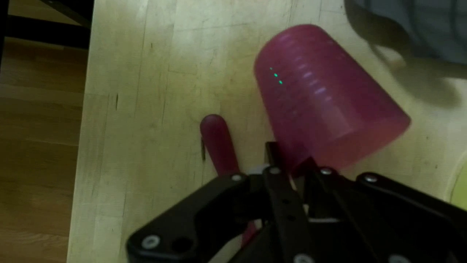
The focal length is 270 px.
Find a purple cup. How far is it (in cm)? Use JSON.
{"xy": [320, 91], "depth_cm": 14.3}
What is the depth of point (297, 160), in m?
0.15
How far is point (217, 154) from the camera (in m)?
0.22
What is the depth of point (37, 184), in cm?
114.9
